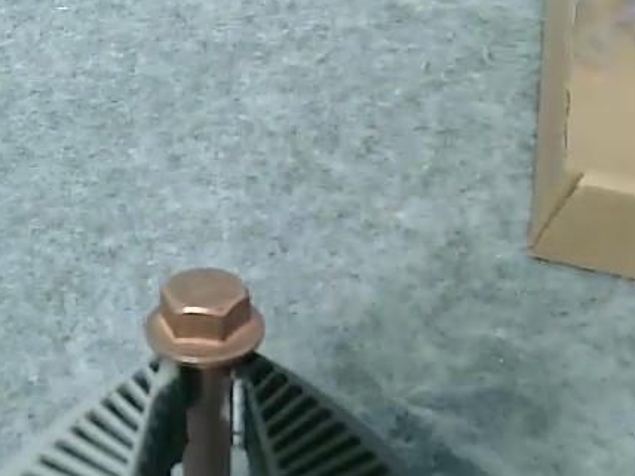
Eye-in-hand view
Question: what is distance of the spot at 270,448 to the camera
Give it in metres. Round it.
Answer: 0.09

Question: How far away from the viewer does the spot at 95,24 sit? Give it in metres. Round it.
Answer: 0.28

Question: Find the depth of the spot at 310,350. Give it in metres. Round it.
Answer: 0.21

